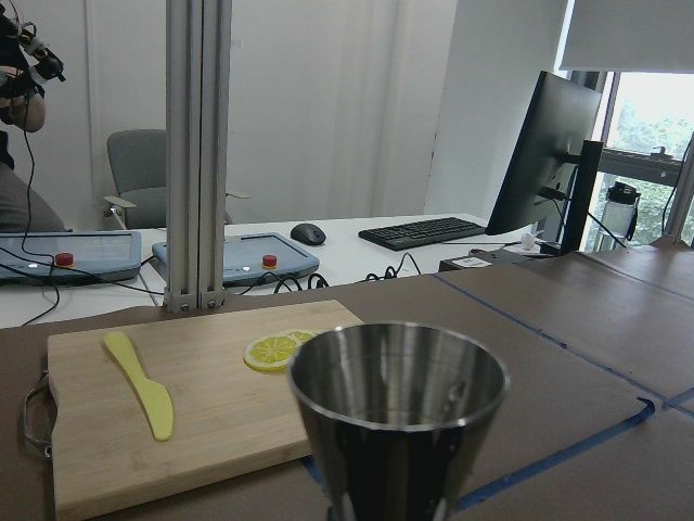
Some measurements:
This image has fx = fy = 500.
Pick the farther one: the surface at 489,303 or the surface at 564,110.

It would be the surface at 564,110.

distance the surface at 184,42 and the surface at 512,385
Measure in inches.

It's about 19.4 inches.

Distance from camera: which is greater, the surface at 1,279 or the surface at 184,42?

Probably the surface at 1,279.

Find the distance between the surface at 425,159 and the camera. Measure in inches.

About 96.2 inches.

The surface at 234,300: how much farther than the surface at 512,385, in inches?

Roughly 4.3 inches farther from the camera.

